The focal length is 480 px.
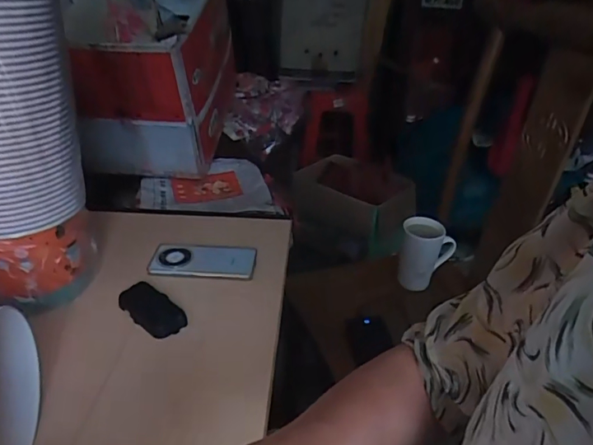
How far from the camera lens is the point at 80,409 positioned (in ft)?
1.694

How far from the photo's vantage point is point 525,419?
26.2 centimetres

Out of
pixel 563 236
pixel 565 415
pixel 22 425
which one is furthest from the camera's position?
pixel 22 425

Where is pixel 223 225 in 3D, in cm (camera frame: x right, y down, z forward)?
(-13.1, 0.5, 85.5)

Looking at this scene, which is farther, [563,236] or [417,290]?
[417,290]

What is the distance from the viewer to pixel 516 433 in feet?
0.873

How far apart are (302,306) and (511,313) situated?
70.6 centimetres

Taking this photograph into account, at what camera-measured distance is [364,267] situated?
110.3cm

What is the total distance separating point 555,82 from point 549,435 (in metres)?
0.780

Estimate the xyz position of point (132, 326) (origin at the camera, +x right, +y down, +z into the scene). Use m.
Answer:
(-0.221, 0.140, 0.640)

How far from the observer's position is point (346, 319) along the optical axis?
1.011 m

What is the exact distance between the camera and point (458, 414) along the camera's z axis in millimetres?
366

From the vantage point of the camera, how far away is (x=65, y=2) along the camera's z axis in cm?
104.9

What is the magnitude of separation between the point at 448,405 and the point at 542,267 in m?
0.133

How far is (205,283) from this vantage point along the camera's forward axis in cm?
73.0

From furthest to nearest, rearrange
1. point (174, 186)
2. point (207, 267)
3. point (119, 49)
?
1. point (174, 186)
2. point (119, 49)
3. point (207, 267)

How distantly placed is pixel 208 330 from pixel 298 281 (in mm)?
391

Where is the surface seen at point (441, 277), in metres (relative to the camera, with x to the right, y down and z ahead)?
(0.329, 0.124, 1.078)

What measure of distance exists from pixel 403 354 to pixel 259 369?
26.4cm

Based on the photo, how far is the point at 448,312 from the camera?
400 millimetres

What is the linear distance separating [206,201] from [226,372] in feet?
2.539

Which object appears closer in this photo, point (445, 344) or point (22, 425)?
point (445, 344)

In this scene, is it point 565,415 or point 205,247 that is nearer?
point 565,415
